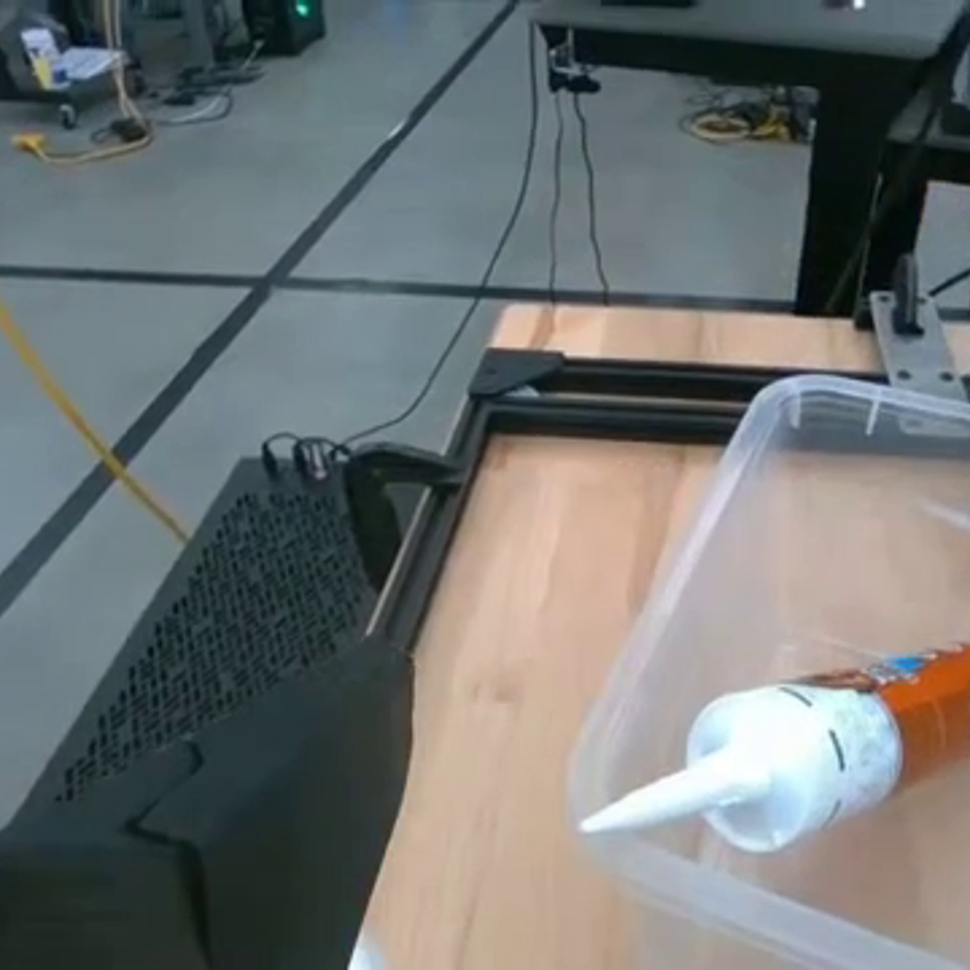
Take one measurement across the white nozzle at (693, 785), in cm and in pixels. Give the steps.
Actual size: about 5.1 cm
Opposite edges: (606, 808), (767, 766)
Size in the image = sqrt((767 - 606)^2 + (808 - 766)^2) = 166 px
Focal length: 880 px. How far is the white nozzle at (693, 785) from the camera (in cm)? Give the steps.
Depth = focal length * actual size / size in the image = 880 * 5.1 / 166 = 27.0 cm
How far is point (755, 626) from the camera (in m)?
0.45
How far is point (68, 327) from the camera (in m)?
2.37
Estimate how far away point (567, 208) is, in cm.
290.2
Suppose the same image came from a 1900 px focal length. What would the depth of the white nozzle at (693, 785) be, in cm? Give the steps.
Depth = focal length * actual size / size in the image = 1900 * 5.1 / 166 = 58.4 cm
